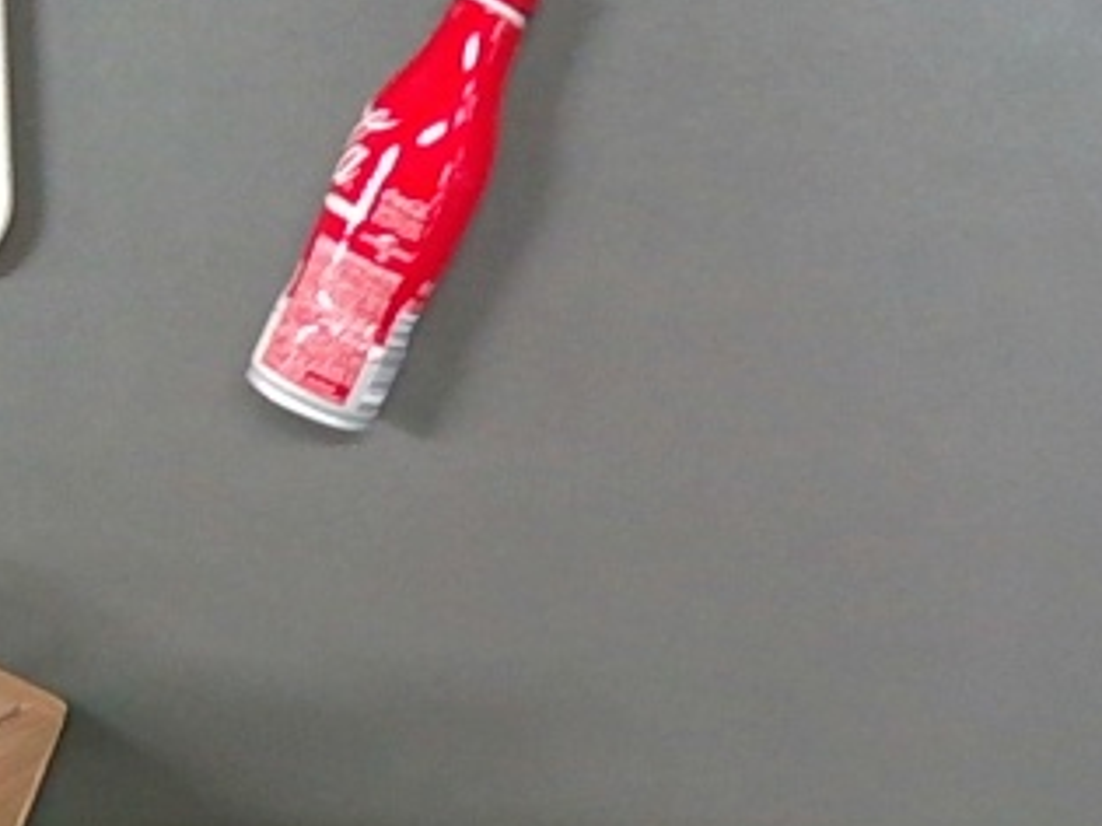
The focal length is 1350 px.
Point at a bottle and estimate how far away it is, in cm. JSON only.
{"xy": [418, 155], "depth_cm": 49.7}
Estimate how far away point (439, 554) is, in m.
0.573
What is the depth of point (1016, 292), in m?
0.541
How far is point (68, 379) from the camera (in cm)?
56.2
